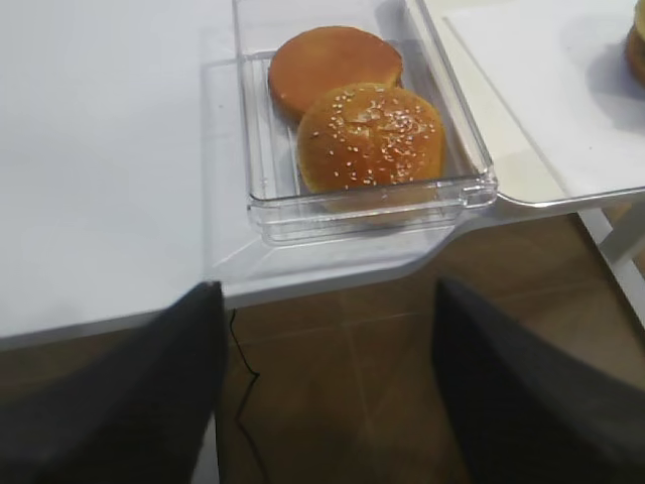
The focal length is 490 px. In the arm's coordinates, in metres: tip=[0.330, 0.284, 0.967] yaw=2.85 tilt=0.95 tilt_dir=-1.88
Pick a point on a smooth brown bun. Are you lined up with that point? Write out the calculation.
Smooth brown bun: at (324, 59)
Where the gripper would land if lowered straight down: (316, 436)
Gap right in the image ≈ 0.005 m
Gap up in the image ≈ 0.247 m
Image right, in the arm's axes = (cos(yaw), sin(yaw)) = (cos(2.85), sin(2.85)) = (-0.958, 0.287)
Image up, in the arm's axes = (-sin(yaw), cos(yaw)) = (-0.287, -0.958)
Move = gap right * image right + gap up * image up = 0.005 * (-0.958, 0.287) + 0.247 * (-0.287, -0.958) = (-0.076, -0.235) m
Target = tip + move = (0.330, 0.284) + (-0.076, -0.235) = (0.254, 0.049) m
Length of the move = sqrt((-0.076)^2 + (-0.235)^2) = 0.247 m
Lined up (within 0.02 m)? 0.247 >= 0.02, so no
